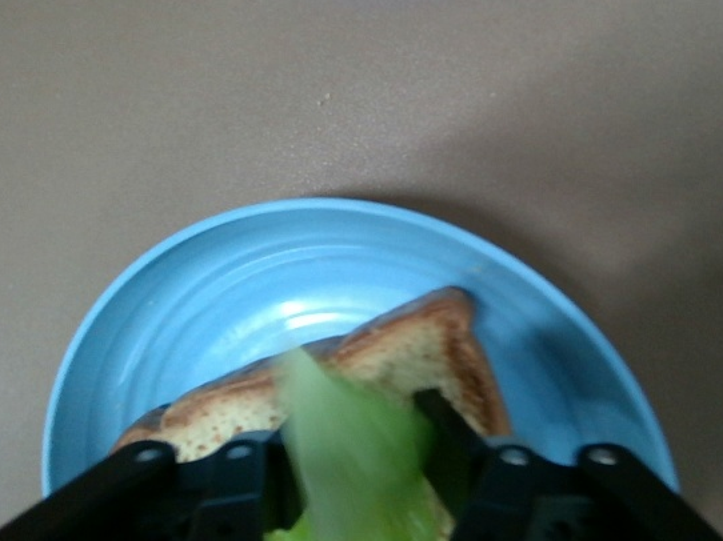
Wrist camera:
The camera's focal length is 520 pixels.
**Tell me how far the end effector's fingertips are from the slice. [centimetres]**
About 3.4 centimetres.

